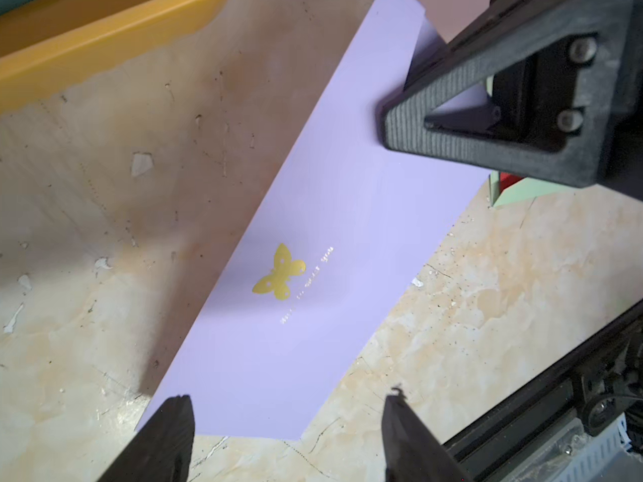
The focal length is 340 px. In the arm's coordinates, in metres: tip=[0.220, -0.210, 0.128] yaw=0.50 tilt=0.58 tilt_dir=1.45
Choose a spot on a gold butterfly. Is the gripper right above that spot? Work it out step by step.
Gold butterfly: at (287, 267)
Going straight down, the gripper lands at: (227, 340)
Gap right in the image ≈ 0.024 m
Gap up in the image ≈ 0.032 m
Image right, in the arm's axes = (cos(yaw), sin(yaw)) = (cos(0.50), sin(0.50)) = (0.878, 0.479)
Image up, in the arm's axes = (-sin(yaw), cos(yaw)) = (-0.479, 0.878)
Move = gap right × image right + gap up × image up = 0.024 × (0.878, 0.479) + 0.032 × (-0.479, 0.878) = (0.006, 0.040) m
New position = tip + move = (0.220, -0.210) + (0.006, 0.040) = (0.226, -0.170) m
Length of the move = √(0.006² + 0.040²) = 0.040 m
Lined up (within 0.02 m)? 0.040 ≥ 0.02, so no
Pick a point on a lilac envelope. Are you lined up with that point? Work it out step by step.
Lilac envelope: at (357, 212)
Going straight down, the gripper lands at: (227, 340)
Gap right in the image ≈ 0.052 m
Gap up in the image ≈ 0.056 m
Image right, in the arm's axes = (cos(yaw), sin(yaw)) = (cos(0.50), sin(0.50)) = (0.878, 0.479)
Image up, in the arm's axes = (-sin(yaw), cos(yaw)) = (-0.479, 0.878)
Move = gap right × image right + gap up × image up = 0.052 × (0.878, 0.479) + 0.056 × (-0.479, 0.878) = (0.019, 0.074) m
New position = tip + move = (0.220, -0.210) + (0.019, 0.074) = (0.239, -0.136) m
Length of the move = √(0.019² + 0.074²) = 0.076 m
Lined up (within 0.02 m)? 0.076 ≥ 0.02, so no
